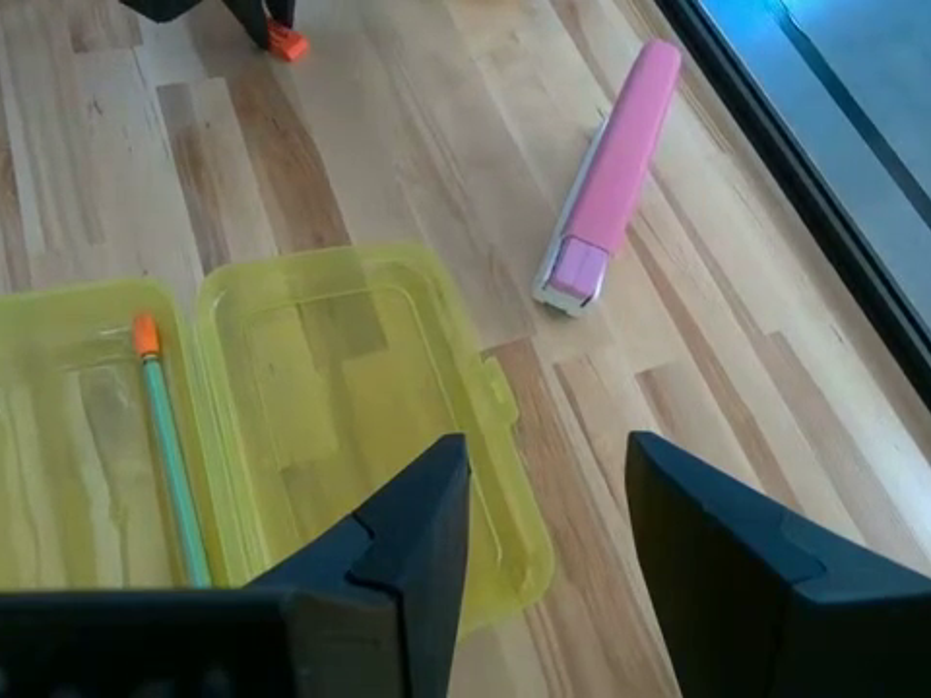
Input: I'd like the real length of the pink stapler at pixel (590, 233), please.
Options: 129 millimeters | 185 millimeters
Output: 185 millimeters
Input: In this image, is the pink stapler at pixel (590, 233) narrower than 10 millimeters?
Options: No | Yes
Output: No
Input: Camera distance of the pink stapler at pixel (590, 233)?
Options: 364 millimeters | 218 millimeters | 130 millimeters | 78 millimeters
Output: 364 millimeters
